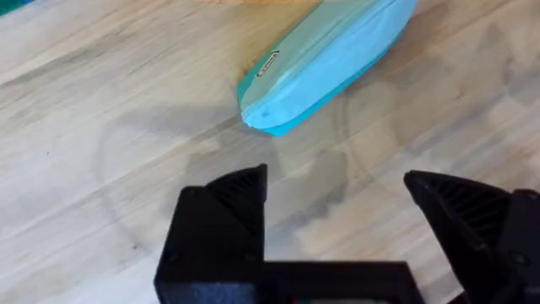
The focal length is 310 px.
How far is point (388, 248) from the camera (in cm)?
39.7
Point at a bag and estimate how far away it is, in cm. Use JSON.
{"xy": [328, 58], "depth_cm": 27.6}
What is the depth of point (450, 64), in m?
0.402
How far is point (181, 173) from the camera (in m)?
0.344
